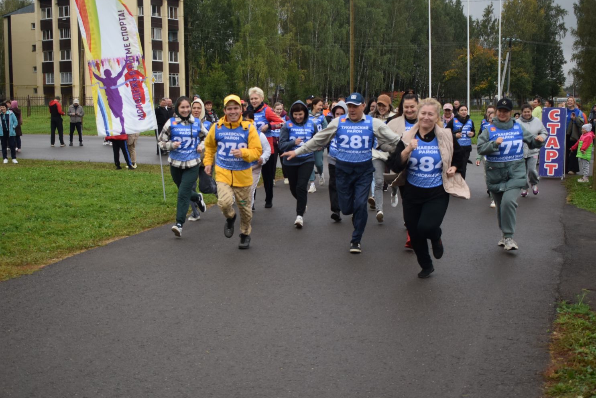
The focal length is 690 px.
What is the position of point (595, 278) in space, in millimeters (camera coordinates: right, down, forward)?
(3235, 861, 7648)

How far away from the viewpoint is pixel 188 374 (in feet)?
15.5

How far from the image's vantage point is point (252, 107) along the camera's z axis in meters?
11.9

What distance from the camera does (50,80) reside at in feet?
244

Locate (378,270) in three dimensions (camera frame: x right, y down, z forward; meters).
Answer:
(0.92, 0.82, 7.94)

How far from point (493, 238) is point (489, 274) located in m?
2.32

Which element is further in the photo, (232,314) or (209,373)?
(232,314)

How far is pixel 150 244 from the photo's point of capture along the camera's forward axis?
9.28 meters

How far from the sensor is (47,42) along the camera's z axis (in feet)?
240

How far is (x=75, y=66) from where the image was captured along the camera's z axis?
71.3 meters

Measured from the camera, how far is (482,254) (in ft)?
29.1

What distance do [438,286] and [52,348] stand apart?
392 centimetres

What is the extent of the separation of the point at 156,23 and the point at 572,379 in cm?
6912

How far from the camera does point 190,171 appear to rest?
9958 millimetres

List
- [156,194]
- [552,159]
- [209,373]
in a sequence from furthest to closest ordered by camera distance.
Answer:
[552,159], [156,194], [209,373]

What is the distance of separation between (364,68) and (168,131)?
70772 millimetres

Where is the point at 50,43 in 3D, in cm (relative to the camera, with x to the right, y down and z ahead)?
(-2672, -1684, 7309)

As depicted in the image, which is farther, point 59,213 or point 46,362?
point 59,213

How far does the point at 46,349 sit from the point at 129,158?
1451cm

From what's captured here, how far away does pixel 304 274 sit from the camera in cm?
764

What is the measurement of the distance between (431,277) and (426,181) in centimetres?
106

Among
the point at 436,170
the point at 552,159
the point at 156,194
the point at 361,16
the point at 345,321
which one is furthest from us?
the point at 361,16

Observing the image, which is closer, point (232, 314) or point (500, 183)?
point (232, 314)
